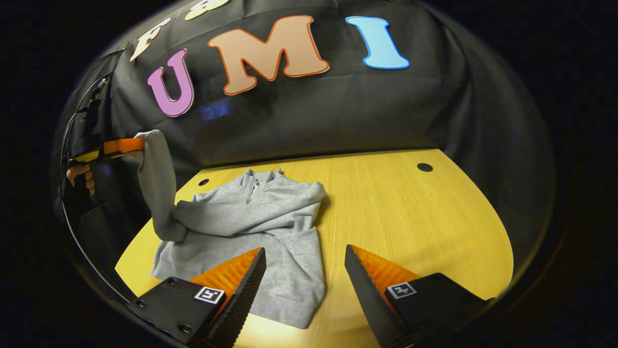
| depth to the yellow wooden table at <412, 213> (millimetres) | 316 |
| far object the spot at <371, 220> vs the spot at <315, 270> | spot at <371, 220> |
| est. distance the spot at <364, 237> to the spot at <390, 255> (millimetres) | 70 |
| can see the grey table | no |
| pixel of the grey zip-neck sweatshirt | <260, 223> |
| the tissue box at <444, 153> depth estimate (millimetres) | no tissue box in this image |
